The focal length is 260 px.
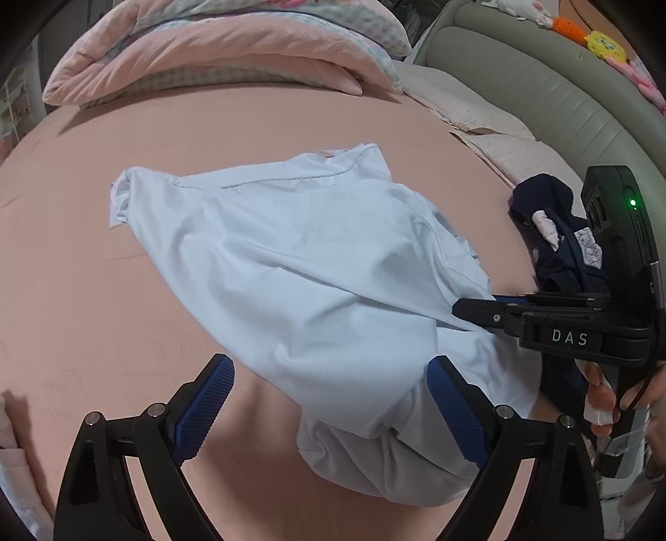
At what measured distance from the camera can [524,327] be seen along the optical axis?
0.10 meters

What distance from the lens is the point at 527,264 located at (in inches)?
10.87

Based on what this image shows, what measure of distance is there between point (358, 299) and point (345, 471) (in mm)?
103

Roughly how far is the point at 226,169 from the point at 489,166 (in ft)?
1.68

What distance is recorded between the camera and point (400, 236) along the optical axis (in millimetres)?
157

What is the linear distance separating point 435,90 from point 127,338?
91.7 centimetres

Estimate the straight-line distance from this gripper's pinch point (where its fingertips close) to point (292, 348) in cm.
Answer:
2.0

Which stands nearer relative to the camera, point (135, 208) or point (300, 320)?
point (300, 320)

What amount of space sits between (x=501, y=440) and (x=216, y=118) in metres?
0.48

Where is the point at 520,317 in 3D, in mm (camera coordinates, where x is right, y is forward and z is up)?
(107, 114, -18)

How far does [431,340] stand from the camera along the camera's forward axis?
134 mm

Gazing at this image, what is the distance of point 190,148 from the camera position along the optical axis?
0.886 feet

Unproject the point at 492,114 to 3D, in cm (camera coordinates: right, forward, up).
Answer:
(50.5, 54.0, 53.0)

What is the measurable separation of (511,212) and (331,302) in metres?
0.38

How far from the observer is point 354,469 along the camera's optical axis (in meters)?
0.12

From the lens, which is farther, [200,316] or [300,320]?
[200,316]

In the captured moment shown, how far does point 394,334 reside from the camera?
13.4 cm

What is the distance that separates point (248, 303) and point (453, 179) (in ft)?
1.16

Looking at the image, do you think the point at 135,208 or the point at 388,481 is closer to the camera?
the point at 388,481

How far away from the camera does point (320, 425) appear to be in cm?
13.5

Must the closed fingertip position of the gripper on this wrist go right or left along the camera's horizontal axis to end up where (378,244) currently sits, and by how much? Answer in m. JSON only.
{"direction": "right", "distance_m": 0.030}

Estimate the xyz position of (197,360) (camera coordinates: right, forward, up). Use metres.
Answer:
(-0.088, 0.150, -0.050)

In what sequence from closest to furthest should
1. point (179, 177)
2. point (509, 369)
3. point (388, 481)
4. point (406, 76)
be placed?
point (388, 481) → point (509, 369) → point (179, 177) → point (406, 76)

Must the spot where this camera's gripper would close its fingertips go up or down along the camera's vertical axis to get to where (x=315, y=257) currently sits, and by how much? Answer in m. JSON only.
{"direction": "up", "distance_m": 0.052}

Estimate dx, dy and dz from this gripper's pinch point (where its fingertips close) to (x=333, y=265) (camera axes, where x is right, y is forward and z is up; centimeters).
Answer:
(0.3, 1.9, 4.6)

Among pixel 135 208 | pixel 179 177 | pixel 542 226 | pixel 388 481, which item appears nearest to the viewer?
pixel 388 481

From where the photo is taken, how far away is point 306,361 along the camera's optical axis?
0.13 m
